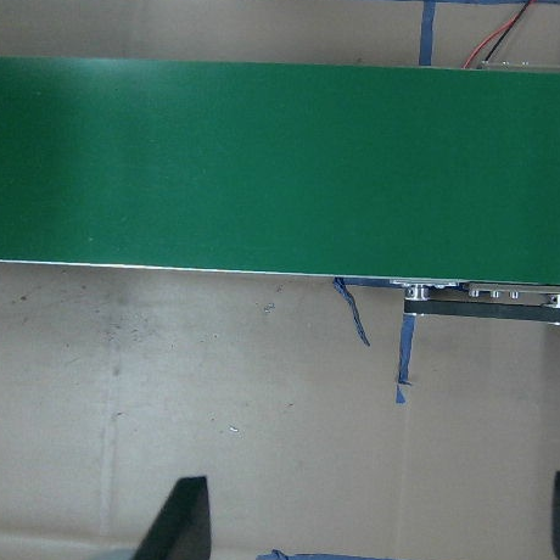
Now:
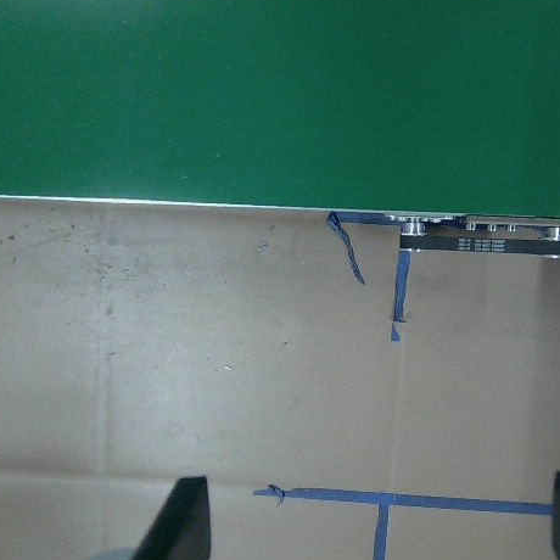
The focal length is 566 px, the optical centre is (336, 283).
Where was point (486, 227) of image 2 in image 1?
[488, 293]
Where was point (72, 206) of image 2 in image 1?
[84, 268]
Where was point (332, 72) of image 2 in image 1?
[339, 145]
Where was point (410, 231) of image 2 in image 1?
[415, 296]
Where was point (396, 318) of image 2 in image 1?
[400, 380]
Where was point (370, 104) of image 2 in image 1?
[375, 175]
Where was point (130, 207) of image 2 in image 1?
[141, 269]
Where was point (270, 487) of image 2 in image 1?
[274, 552]
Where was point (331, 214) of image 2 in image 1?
[337, 278]
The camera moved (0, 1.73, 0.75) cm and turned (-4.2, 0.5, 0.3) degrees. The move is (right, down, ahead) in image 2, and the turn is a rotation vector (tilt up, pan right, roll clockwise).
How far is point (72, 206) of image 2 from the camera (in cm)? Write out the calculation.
Same point in image 1: (84, 268)
Lens distortion: small
Without the rotation = (84, 268) rotated by (4.2, -0.5, -0.3) degrees = (77, 228)
Shift in y = 228 - 206 = 22 px
Pixels from centre = 228 - 283 = -55 px
Depth = (focal length * move down - pixels from centre * move ahead) / shift = (566 * 1.73 - (-55) * 0.75) / 22 = (979.18 - (-41.25)) / 22 = 1020.43 / 22 = 46.4 cm
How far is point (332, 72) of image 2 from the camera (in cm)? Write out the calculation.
Same point in image 1: (339, 145)
Lens distortion: small
Without the rotation = (339, 145) rotated by (4.2, -0.5, -0.3) degrees = (333, 100)
Shift in y = 100 - 72 = 28 px
Pixels from centre = 100 - 283 = -183 px
Depth = (focal length * move down - pixels from centre * move ahead) / shift = (566 * 1.73 - (-183) * 0.75) / 28 = (979.18 - (-137.25)) / 28 = 1116.43 / 28 = 39.9 cm
